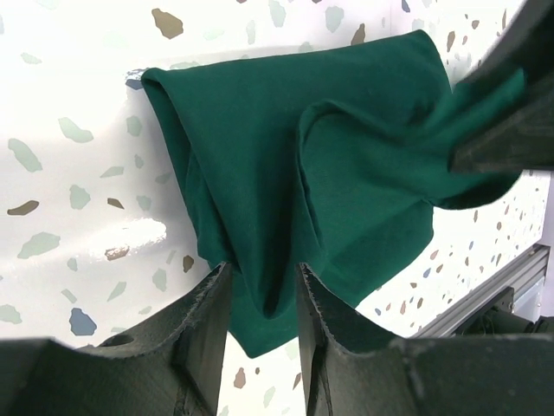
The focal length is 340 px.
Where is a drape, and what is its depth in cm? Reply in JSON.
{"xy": [346, 130], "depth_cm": 20.4}
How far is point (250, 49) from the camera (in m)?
0.24
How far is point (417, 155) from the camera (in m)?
0.24
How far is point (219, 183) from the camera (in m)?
0.18
